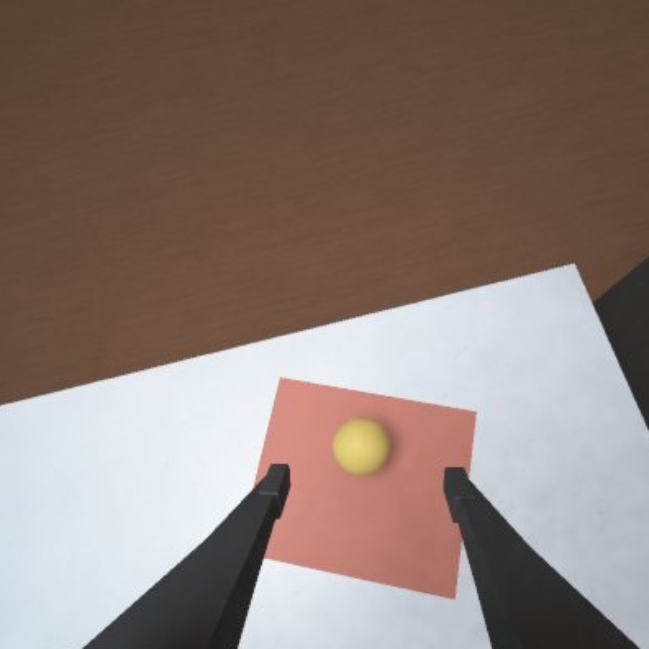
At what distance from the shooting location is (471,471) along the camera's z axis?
1.507 feet

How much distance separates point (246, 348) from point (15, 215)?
1.836 m

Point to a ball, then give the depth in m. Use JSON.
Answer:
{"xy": [361, 446], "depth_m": 0.421}

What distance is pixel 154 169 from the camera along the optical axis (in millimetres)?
1890

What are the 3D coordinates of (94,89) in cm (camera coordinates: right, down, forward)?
(-104.7, -105.8, 210.5)

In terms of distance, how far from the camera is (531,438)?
465mm

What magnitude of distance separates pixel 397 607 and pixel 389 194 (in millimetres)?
1561

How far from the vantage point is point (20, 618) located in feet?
1.500

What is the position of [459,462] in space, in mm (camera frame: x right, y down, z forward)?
(166, 170, 462)

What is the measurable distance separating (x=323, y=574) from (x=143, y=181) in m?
1.850

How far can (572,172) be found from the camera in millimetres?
1657

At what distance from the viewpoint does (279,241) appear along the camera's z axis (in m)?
1.686

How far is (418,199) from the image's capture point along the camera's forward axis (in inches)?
66.53

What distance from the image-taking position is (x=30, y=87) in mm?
2151

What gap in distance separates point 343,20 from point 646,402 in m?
2.176
